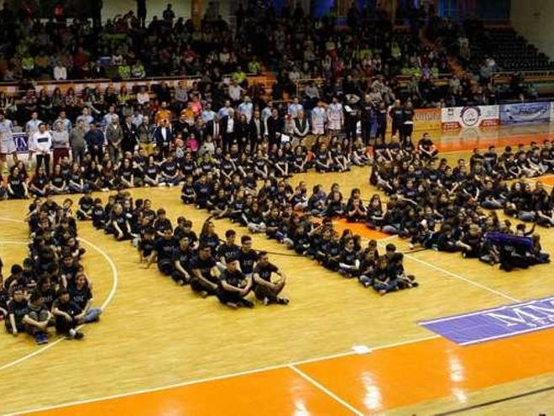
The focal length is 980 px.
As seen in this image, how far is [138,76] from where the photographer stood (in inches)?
1599

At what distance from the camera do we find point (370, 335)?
1883 centimetres

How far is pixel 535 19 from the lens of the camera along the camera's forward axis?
182 ft

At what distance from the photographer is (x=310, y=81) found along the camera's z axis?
43.7 meters

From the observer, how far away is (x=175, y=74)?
41.4m

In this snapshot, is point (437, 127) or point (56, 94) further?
point (437, 127)

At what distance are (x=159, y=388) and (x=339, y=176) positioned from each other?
1891 centimetres

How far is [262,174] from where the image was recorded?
32.4 m

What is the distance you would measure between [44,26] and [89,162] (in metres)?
12.9

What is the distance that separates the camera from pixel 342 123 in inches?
1540

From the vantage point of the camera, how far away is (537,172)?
3438cm

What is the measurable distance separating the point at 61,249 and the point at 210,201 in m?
6.99

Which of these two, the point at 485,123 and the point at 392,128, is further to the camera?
the point at 485,123

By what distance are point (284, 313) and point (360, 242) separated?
411 centimetres

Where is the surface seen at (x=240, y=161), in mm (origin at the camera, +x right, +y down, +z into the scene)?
(-1199, -1516, 32343)

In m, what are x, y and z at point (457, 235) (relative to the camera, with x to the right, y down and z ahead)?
(4.53, 0.69, 24.66)

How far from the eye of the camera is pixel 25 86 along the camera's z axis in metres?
37.5

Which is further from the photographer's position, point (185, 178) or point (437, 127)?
point (437, 127)

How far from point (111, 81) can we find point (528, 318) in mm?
24291

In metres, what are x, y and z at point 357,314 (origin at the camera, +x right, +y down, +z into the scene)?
(1.63, 2.17, 20.06)

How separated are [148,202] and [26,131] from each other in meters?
10.3

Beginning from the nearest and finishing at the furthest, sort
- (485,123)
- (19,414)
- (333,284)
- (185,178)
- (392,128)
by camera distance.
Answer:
1. (19,414)
2. (333,284)
3. (185,178)
4. (392,128)
5. (485,123)

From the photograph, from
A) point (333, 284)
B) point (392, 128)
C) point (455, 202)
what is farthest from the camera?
point (392, 128)
